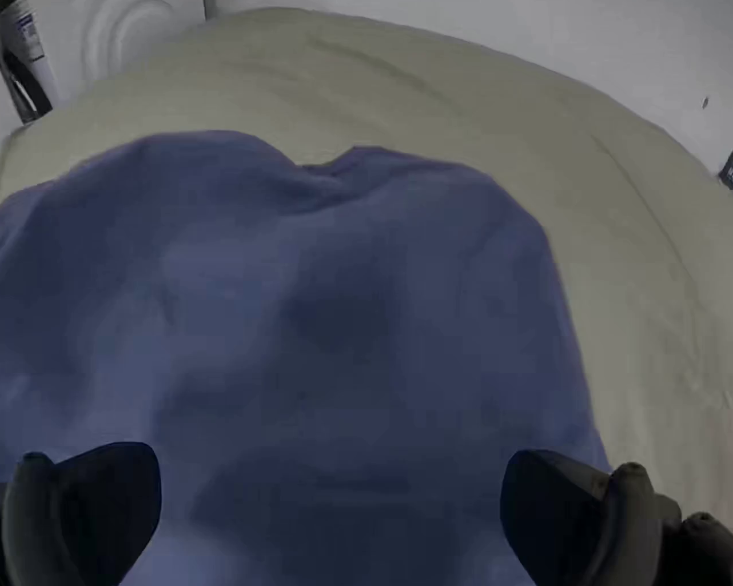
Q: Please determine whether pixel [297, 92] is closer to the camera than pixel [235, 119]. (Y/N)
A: N
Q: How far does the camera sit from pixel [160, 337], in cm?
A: The depth is 12.7 cm.
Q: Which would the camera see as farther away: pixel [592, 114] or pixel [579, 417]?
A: That's pixel [592, 114].
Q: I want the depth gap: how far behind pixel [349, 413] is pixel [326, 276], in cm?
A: My estimate is 3.1 cm.
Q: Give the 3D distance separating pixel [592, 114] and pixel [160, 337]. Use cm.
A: roughly 68.2 cm
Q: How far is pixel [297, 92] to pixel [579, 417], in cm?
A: 35.2 cm
